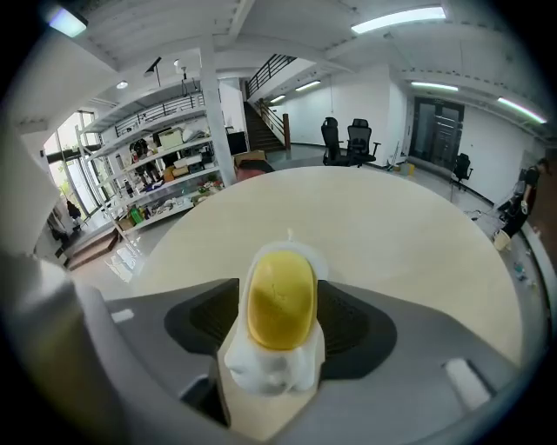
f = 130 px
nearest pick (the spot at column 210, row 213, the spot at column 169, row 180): the spot at column 210, row 213
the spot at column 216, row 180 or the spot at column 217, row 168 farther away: the spot at column 216, row 180
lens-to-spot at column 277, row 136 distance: 4.68 m
